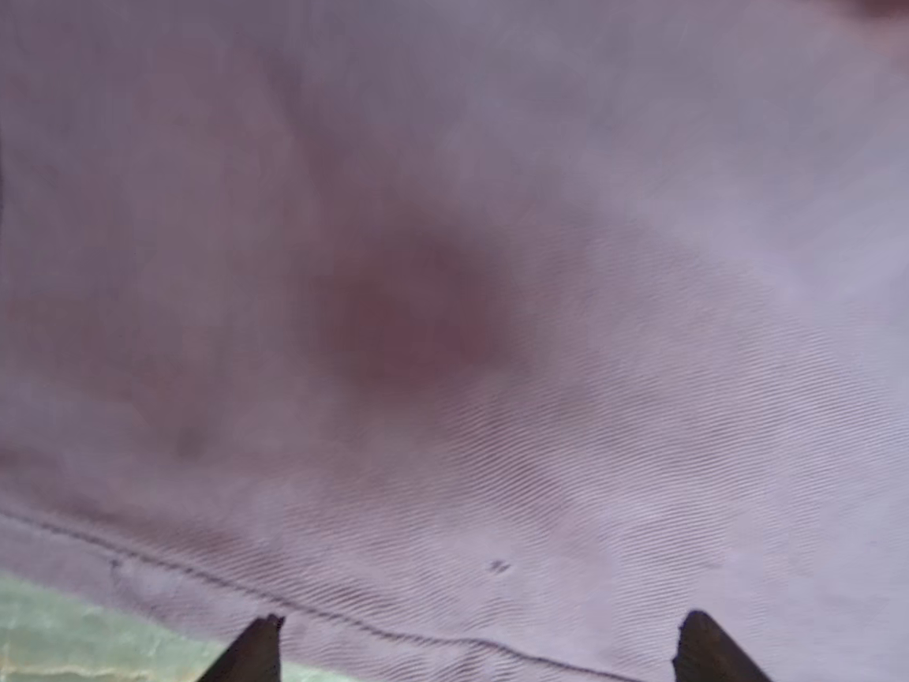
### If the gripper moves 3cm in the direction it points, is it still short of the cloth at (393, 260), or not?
yes

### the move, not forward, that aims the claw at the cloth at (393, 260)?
left by 2cm, up by 4cm

